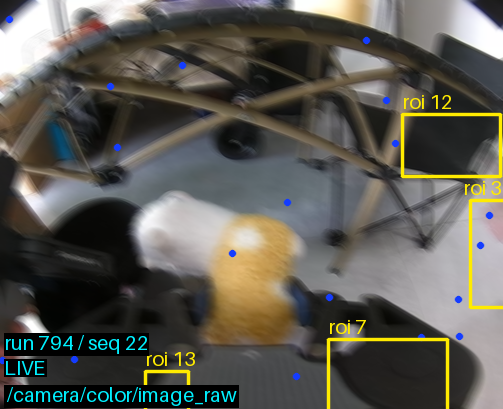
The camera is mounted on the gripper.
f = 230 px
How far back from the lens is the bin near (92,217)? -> approximately 31.6 centimeters
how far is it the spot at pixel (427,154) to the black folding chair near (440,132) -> approximately 14.4 centimeters
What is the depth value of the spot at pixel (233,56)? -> approximately 49.2 centimeters
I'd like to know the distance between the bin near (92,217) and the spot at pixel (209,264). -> approximately 29.9 centimeters
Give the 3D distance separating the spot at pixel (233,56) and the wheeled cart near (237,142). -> approximately 29.2 centimeters
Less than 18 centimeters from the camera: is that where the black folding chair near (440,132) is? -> no
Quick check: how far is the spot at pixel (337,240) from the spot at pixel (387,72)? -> approximately 43.9 centimeters
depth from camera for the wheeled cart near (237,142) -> approximately 73.0 centimeters
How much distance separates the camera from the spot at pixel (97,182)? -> approximately 27.8 centimeters
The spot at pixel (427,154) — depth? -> approximately 38.7 centimeters
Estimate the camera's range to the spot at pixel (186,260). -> approximately 13.7 centimeters
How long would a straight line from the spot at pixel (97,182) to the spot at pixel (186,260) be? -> approximately 24.4 centimeters
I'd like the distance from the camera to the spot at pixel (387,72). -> approximately 19.5 centimeters
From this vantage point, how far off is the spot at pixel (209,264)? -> approximately 13.8 centimeters
